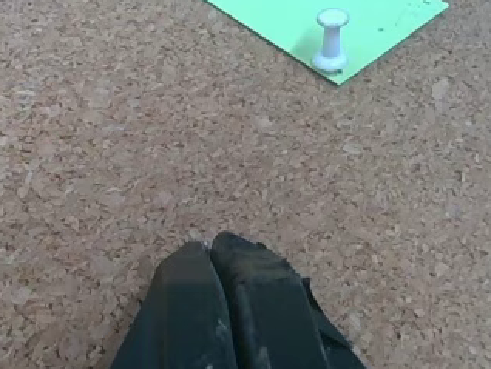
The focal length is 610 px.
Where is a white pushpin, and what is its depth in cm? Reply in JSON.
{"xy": [329, 59], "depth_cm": 13.7}
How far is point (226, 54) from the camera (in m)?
0.137
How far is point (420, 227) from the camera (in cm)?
11.7
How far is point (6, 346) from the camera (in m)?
0.094
